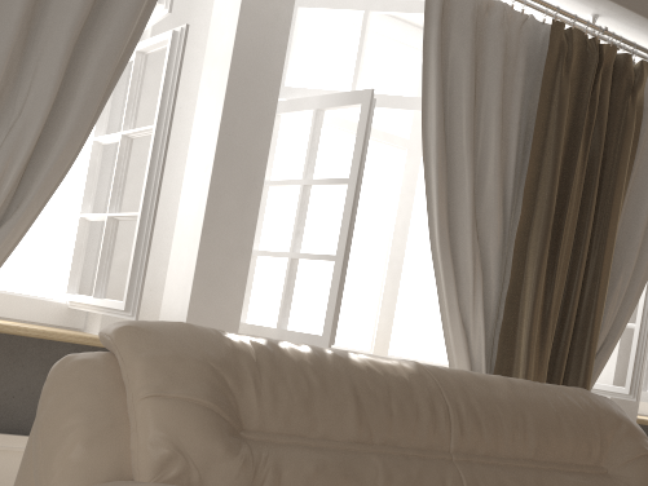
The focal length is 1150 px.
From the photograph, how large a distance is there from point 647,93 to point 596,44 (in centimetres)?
45

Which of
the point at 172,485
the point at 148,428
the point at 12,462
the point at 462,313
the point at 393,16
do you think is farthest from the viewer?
the point at 393,16

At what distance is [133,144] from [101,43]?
33.8 inches

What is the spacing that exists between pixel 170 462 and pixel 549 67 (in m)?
2.28

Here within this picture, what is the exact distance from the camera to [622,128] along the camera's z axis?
435 centimetres

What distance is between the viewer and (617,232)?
4.44 metres

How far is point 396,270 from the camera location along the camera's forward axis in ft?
16.2

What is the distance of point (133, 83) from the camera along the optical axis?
389 cm

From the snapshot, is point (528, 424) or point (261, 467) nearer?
point (261, 467)

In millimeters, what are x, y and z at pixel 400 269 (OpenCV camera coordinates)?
(328, 114, 4933)

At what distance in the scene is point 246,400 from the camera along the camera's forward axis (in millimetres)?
2723

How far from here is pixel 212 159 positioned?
3.91 m

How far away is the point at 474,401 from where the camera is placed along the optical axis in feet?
10.4

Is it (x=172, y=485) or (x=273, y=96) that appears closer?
(x=172, y=485)

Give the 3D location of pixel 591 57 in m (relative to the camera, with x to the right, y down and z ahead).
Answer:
(0.99, -0.69, 4.25)

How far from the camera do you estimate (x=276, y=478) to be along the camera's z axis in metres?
2.63

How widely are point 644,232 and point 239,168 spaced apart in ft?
5.50

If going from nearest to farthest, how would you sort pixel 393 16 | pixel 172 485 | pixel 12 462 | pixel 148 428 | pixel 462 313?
pixel 172 485, pixel 148 428, pixel 12 462, pixel 462 313, pixel 393 16

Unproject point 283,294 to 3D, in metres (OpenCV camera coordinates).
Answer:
(-0.14, 0.19, 4.21)

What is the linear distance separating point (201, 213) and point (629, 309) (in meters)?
1.78

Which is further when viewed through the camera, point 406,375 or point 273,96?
point 273,96

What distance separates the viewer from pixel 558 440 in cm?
328

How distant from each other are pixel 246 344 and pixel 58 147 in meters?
0.83
